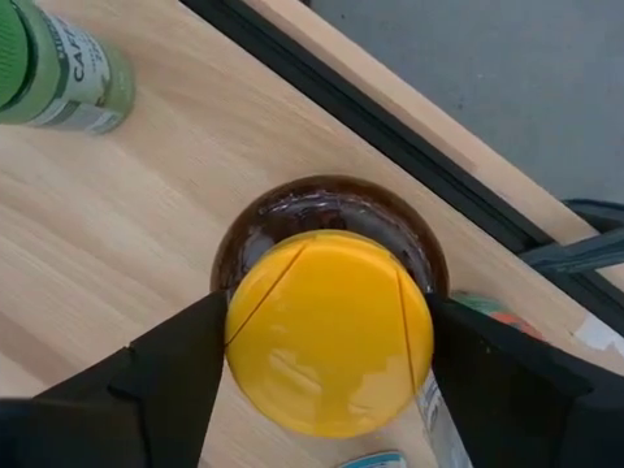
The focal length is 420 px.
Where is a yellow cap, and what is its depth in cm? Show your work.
Position in the image: (332, 338)
Endpoints: (257, 264), (402, 409)
Size in the image = √((402 − 257)² + (409 − 264)²) = 205 px
Actual size ≈ 4.4 cm
Distance from the camera = focal length × actual size ÷ size in the image = 420 × 4.4 ÷ 205 = 9.0 cm
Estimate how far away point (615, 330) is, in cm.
22.3
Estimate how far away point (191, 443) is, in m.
0.080
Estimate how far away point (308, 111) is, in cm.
21.4
